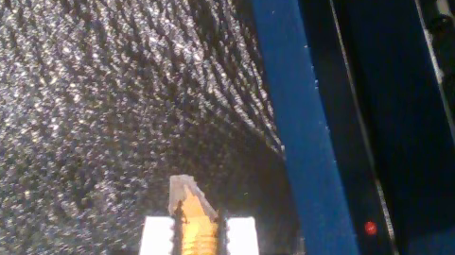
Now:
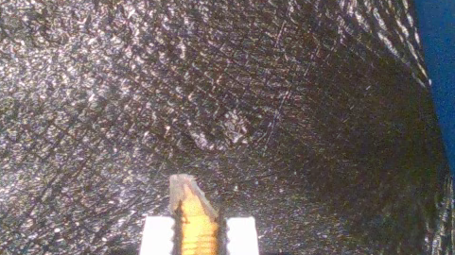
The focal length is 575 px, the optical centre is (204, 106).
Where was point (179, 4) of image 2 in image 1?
[51, 86]
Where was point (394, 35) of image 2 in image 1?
[250, 107]
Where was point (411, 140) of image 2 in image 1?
[265, 199]
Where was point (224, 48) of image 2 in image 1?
[94, 124]
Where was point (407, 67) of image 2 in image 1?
[261, 135]
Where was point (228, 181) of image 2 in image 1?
[96, 246]
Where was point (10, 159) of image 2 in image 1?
out of view
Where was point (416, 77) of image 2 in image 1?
[269, 144]
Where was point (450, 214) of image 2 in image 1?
out of view
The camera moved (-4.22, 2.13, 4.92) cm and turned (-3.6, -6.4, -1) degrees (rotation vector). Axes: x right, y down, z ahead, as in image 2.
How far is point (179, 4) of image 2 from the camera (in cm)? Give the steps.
In image 1: (51, 86)
Lens distortion: small
Corrected for the turn = (51, 86) rotated by (3.6, 6.4, 1) degrees = (118, 48)
Disparity in x = 118 − 179 = -61 px
Pixels from centre = 118 − 204 = -86 px
Depth = (focal length × move right − pixels from centre × move ahead) / disparity = (575 × (-4.22) − (-86) × 4.92) / (-61) = (-2426.5 − (-423.12)) / (-61) = -2003.38 / (-61) = 32.8 cm
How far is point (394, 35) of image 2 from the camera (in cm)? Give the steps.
In image 1: (250, 107)
Lens distortion: small
Corrected for the turn = (250, 107) rotated by (3.6, 6.4, 1) degrees = (316, 72)
Disparity in x = 316 − 394 = -78 px
Pixels from centre = 316 − 204 = 112 px
Depth = (focal length × move right − pixels from centre × move ahead) / disparity = (575 × (-4.22) − 112 × 4.92) / (-78) = (-2426.5 − 551.04) / (-78) = -2977.54 / (-78) = 38.2 cm
